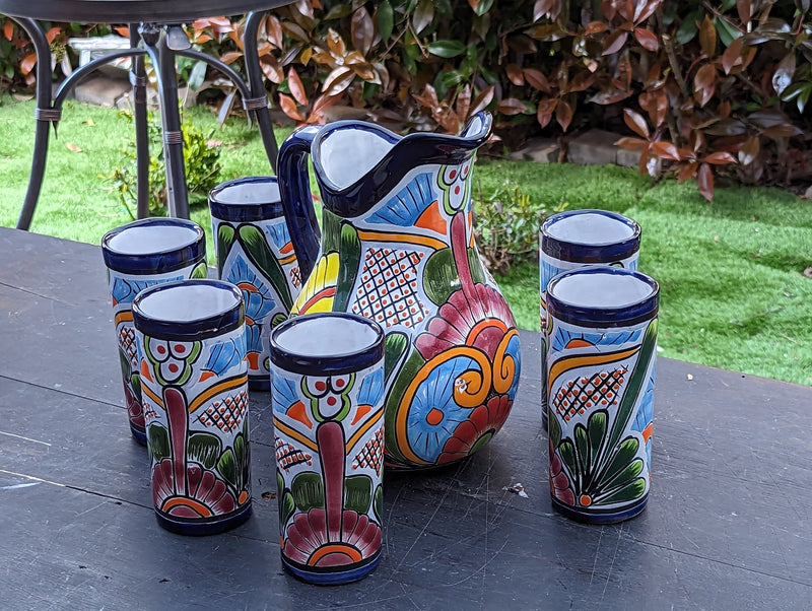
<question>Can you tell how far the talavera ceramic pitcher at pixel (407, 277) is from the camera? Report lengths in cm. Answer in JSON.</question>
<answer>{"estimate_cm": 101.8}</answer>
<question>I want to know how far the blue glass rim at pixel (333, 359) is from the camera. Report lengths in cm. Answer in JSON.</question>
<answer>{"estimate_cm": 91.2}</answer>
<question>Between the blue glass rim at pixel (333, 359) and the tall cylindrical glass at pixel (328, 445), how far is it? Report lengths in cm. Answer in JSON.</question>
<answer>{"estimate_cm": 6.0}</answer>
<question>Does the pitcher handle at pixel (299, 196) appear closer to the camera than the tall cylindrical glass at pixel (328, 445) in this picture? Answer in JSON.</question>
<answer>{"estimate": false}</answer>
<question>Roughly how far is the point at (23, 456) from the pitcher handle at pixel (299, 196) in the actual scene? Report lengths in cm. Answer in JSON.</question>
<answer>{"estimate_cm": 28.1}</answer>
<question>Guess how far the point at (771, 449) is from the lens. Report lengths in cm. Answer in JSON.</question>
<answer>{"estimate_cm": 108.0}</answer>
